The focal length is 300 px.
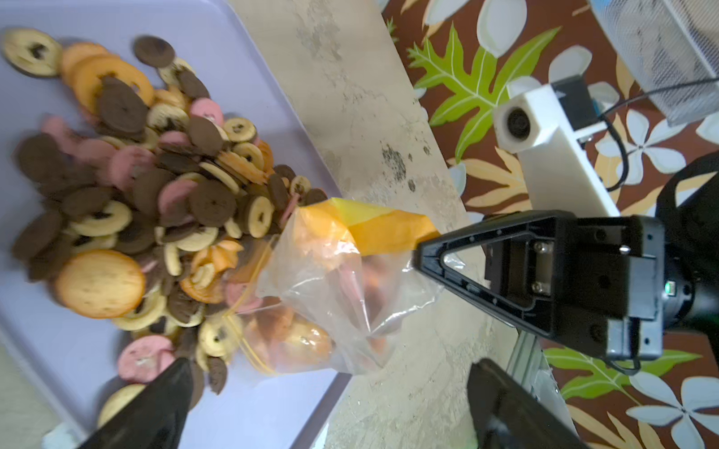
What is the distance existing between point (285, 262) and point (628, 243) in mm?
174

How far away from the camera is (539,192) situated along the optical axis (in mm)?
219

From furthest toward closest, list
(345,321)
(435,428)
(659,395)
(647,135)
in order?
(659,395) > (647,135) > (435,428) > (345,321)

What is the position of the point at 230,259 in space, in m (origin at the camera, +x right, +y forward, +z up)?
(-0.095, 0.215, -0.024)

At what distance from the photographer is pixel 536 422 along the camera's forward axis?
76mm

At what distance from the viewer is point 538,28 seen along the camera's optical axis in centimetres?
48.5

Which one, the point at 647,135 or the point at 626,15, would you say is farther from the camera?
the point at 647,135

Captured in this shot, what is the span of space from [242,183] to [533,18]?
52.2cm

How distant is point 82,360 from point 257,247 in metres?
0.122

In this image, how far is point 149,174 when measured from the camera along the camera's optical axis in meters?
0.181

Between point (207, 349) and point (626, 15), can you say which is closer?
point (207, 349)

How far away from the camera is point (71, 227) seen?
0.160 metres

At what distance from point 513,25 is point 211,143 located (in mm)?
520

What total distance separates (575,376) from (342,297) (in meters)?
0.674

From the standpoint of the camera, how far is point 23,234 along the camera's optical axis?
0.510 feet

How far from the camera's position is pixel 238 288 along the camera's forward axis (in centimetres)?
22.5

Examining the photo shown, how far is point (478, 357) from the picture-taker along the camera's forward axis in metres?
0.491

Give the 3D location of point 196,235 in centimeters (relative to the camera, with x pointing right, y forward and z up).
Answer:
(-11.0, 19.4, -0.6)

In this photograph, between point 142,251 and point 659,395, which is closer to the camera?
point 142,251

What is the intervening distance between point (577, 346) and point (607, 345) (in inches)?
0.57

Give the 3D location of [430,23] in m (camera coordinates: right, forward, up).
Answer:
(0.133, 0.572, 0.362)

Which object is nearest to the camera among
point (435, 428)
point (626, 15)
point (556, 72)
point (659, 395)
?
point (435, 428)

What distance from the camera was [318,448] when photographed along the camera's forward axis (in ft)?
0.889
